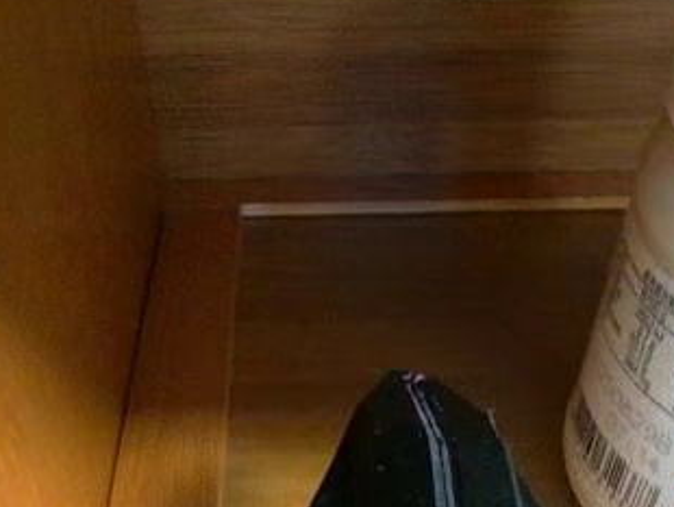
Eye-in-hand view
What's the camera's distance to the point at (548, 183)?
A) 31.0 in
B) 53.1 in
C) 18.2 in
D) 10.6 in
D
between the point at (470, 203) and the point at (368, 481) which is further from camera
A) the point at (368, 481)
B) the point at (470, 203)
B
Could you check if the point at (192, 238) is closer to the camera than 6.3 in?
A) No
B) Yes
A
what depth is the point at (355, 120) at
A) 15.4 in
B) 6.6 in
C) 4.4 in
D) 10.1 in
D
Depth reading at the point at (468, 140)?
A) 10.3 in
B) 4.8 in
A
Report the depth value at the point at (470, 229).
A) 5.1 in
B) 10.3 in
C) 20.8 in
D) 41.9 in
B
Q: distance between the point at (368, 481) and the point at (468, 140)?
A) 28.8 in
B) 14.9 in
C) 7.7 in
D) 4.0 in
C
